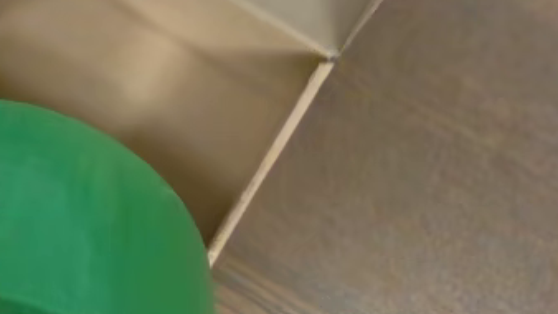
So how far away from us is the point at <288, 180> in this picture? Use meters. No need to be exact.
0.34 m
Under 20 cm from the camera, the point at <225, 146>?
no
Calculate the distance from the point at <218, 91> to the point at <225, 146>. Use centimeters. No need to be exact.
4 cm
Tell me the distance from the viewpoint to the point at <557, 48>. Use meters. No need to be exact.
0.38 m
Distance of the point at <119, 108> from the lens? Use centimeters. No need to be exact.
34 cm
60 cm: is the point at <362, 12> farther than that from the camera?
no
